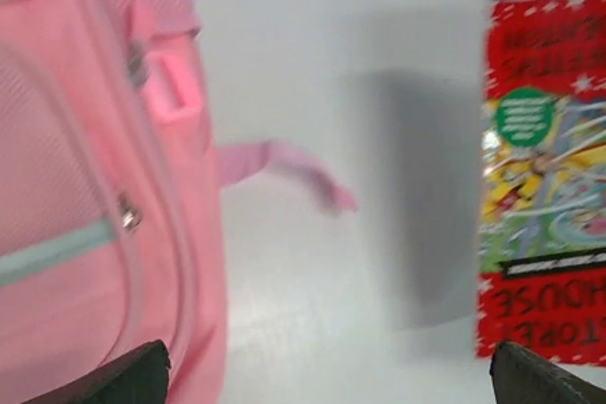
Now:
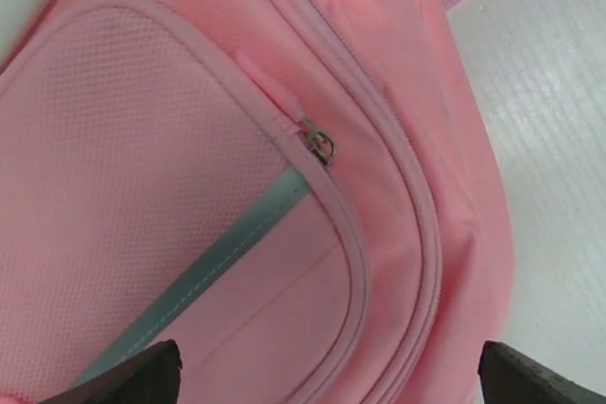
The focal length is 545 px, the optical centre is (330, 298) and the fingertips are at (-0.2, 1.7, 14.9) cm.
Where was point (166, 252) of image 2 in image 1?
out of view
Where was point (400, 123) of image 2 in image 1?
[186, 231]
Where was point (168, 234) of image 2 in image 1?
out of view
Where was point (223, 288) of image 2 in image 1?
out of view
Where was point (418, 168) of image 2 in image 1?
[191, 267]
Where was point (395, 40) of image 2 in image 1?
[192, 180]
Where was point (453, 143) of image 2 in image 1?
[214, 261]
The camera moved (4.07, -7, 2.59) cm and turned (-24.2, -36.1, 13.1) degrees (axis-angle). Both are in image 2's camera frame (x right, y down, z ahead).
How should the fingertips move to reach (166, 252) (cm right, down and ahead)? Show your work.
Match in image 1: out of view, so can't triangulate
Depth by eye ≈ 18.7 cm
Right of the camera = (x - centre x) * depth / focal length = (166 - 330) * 18.7 / 545 = -5.6 cm
Down from the camera = (y - centre y) * depth / focal length = (252 - 298) * 18.7 / 545 = -1.6 cm
Offset = (right, down, depth) - fingertips = (-5.6, -1.6, 18.7) - (-0.2, 1.7, 14.9) = (-5.4, -3.3, 3.8) cm
Would the fingertips close on that exact spot? no
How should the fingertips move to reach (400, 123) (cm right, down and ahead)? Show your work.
Match in image 1: (186, 231)
Lens distortion: small
Without the rotation = (186, 231) rotated by (24.2, 36.1, -13.1) degrees = (504, -46)
Disparity in y = -46 - 123 = -169 px
Pixels from centre = -46 - 298 = -344 px
Depth = (focal length * move down - pixels from centre * move ahead) / disparity = (545 * (-7) - (-344) * 2.59) / (-169) = (-3815 - (-890.96)) / (-169) = -2924.04 / (-169) = 17.3 cm
Right of the camera = (x - centre x) * depth / focal length = (400 - 330) * 17.3 / 545 = 2.2 cm
Down from the camera = (y - centre y) * depth / focal length = (123 - 298) * 17.3 / 545 = -5.6 cm
Offset = (right, down, depth) - fingertips = (2.2, -5.6, 17.3) - (-0.2, 1.7, 14.9) = (2.4, -7.3, 2.4) cm
Would the fingertips close on that exact spot? no
